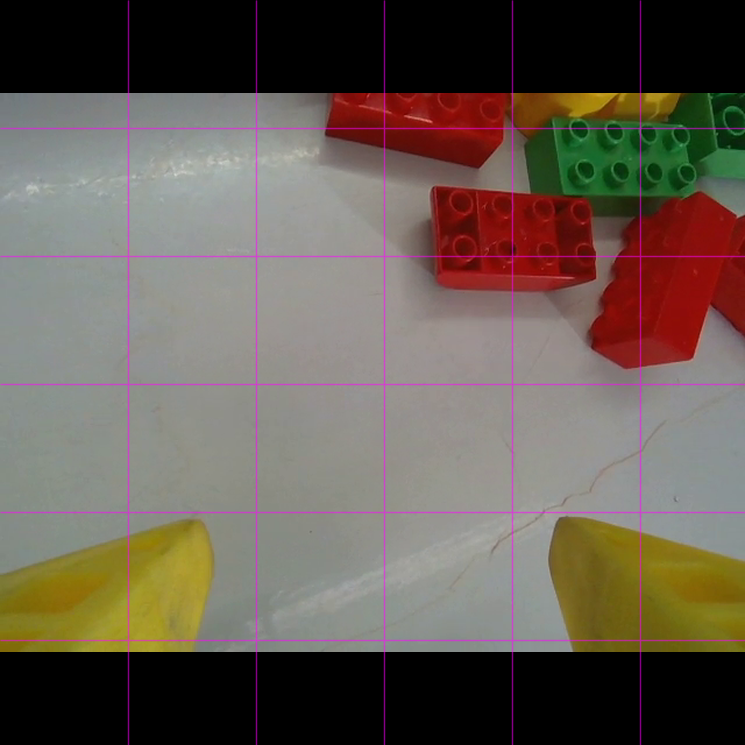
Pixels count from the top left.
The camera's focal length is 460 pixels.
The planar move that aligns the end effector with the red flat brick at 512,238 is 0.05 m to the right and 0.04 m up.
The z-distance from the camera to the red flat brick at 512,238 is 0.16 m.
